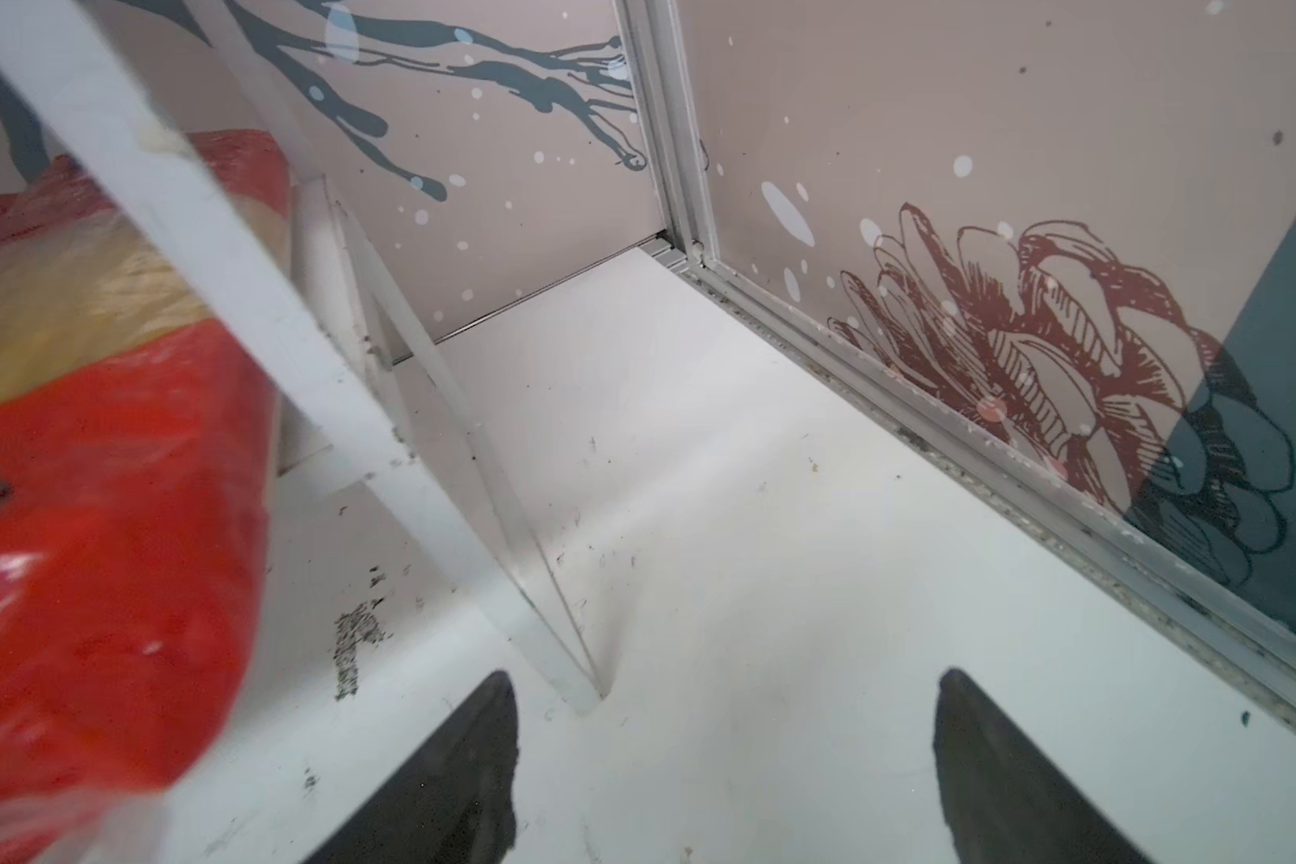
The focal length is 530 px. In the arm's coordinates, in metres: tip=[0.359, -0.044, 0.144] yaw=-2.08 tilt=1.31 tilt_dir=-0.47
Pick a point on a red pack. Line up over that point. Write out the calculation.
Red pack: pixel (95, 540)
Spot straight below the gripper: (777, 857)
Gap right in the picture ~ -0.074 m
Gap up in the picture ~ 0.002 m
Picture right, in the arm's axes = (cos(yaw), sin(yaw)) = (cos(-2.08), sin(-2.08)) = (-0.487, -0.873)
Picture up, in the arm's axes = (-sin(yaw), cos(yaw)) = (0.873, -0.487)
Move = gap right * picture right + gap up * picture up = -0.074 * (-0.487, -0.873) + 0.002 * (0.873, -0.487) = (0.038, 0.064) m
Target = tip + move = (0.359, -0.044) + (0.038, 0.064) = (0.397, 0.020) m
Length of the move = sqrt(0.038**2 + 0.064**2) = 0.074 m
Already lined up (within 0.02 m)? 0.074 >= 0.02, so no
